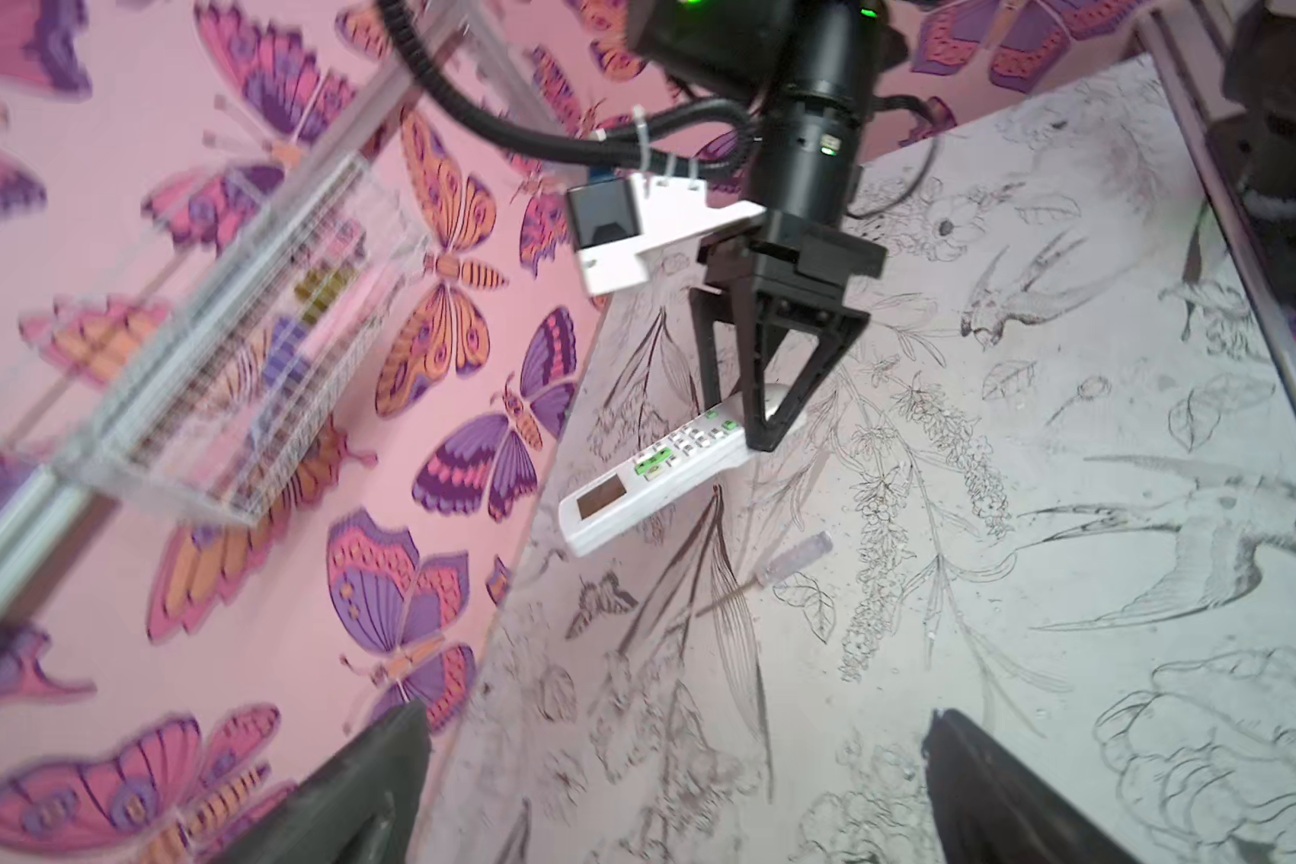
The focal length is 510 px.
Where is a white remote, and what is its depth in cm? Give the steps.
Pixel: (703, 449)
Edges: (563, 534), (742, 427)
Span in the image = √((742 - 563)² + (534 - 427)²) = 209 px
Actual span ≈ 10.5 cm
Distance from the camera = focal length · actual span / span in the image = 510 · 10.5 / 209 = 25.6 cm
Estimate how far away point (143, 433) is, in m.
0.395
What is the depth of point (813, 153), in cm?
24.4
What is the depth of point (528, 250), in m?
0.793
